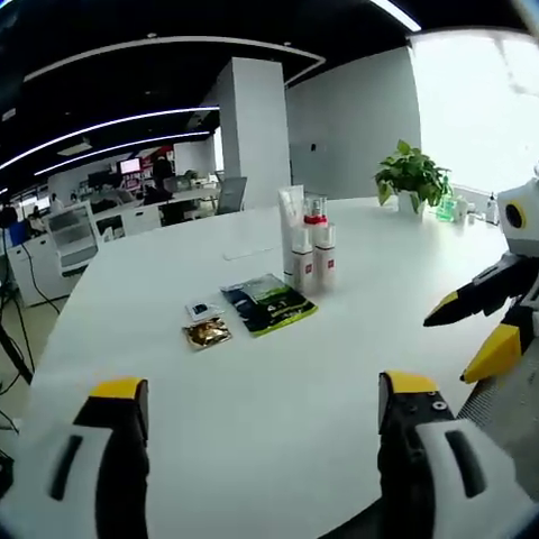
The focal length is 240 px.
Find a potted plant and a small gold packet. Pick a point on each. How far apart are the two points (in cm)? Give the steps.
Potted plant: pixel (409, 174), depth ≈ 85.3 cm
Small gold packet: pixel (209, 331), depth ≈ 33.4 cm
Difference in the image plane ≈ 89.3 cm
Depth difference = 85.3 − 33.4 = 51.9 cm
Total distance = √(difference in the image plane² + depth difference²) = √(89.3² + 51.9²) = 103.3 cm
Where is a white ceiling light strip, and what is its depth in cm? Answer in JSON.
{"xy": [199, 134], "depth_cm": 484.9}
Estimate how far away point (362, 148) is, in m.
2.50
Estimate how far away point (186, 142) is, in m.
4.79
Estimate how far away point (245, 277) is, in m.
0.49
